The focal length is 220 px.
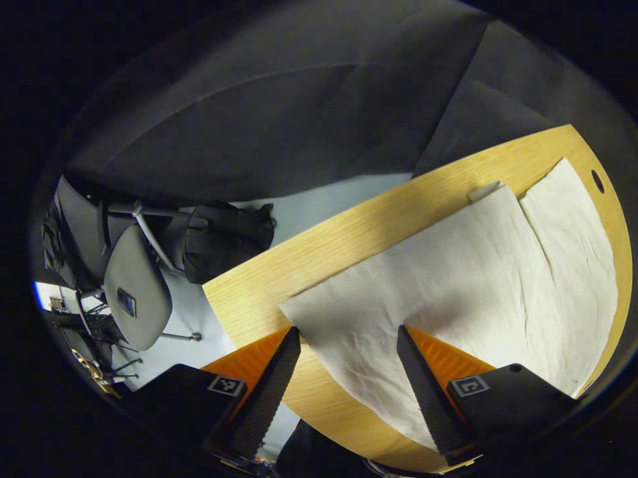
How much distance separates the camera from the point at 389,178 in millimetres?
760

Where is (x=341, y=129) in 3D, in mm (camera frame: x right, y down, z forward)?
(43, -290, 432)

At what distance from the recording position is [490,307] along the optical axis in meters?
0.13

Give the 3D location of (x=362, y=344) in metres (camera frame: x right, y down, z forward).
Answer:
(0.031, 0.092, 0.142)

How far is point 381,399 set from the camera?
130 millimetres

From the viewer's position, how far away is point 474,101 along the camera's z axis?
289 millimetres

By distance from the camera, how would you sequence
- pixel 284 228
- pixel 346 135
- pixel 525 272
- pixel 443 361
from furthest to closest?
pixel 284 228, pixel 346 135, pixel 525 272, pixel 443 361

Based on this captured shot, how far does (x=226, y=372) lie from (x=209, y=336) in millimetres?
1037

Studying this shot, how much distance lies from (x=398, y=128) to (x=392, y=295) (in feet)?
1.65

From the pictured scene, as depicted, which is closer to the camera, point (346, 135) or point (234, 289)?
point (234, 289)

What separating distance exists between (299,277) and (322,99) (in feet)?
1.22

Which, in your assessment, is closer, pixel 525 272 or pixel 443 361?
pixel 443 361

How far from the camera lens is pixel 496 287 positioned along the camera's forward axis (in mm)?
127

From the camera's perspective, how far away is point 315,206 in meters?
0.79

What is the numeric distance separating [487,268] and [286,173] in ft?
1.92

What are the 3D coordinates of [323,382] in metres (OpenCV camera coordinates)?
(-0.002, 0.146, 0.150)

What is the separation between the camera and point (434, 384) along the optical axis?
62 mm

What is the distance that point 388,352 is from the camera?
0.14m

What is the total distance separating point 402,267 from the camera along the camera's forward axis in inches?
5.80

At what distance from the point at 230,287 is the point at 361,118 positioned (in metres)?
0.46

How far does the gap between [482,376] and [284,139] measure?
0.52m

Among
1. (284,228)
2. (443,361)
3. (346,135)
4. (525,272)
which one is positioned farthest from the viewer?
(284,228)

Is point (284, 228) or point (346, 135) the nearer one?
point (346, 135)
